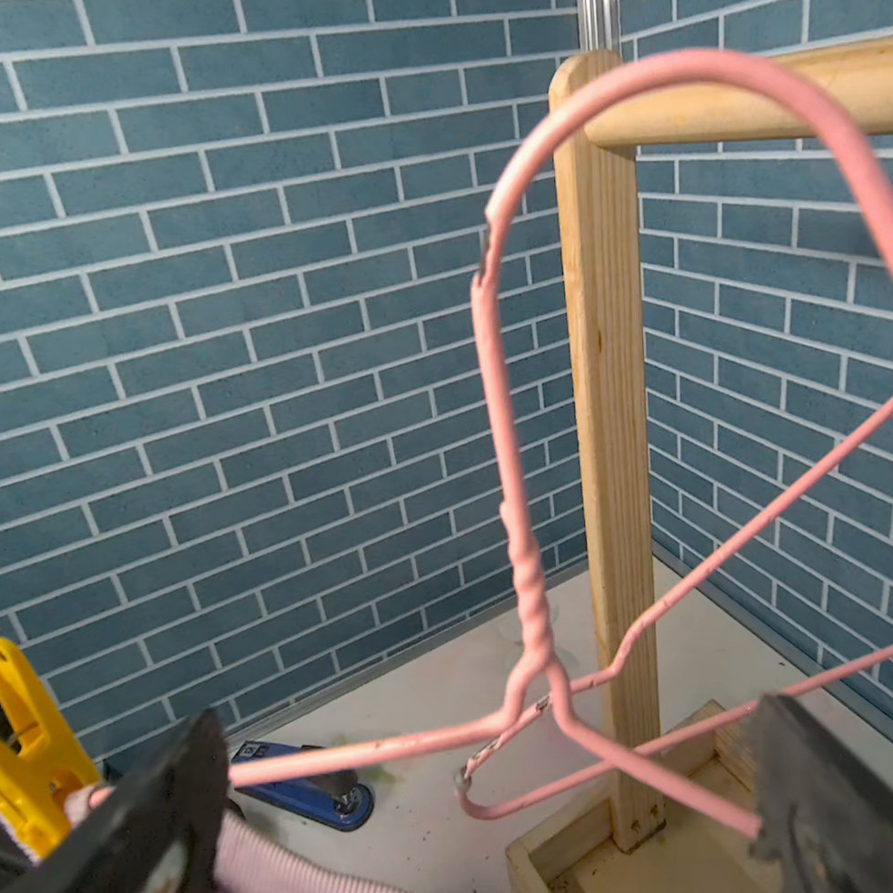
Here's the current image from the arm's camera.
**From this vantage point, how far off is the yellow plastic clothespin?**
0.16 metres

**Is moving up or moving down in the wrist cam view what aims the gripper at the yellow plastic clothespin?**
down

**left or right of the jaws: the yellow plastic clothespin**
left

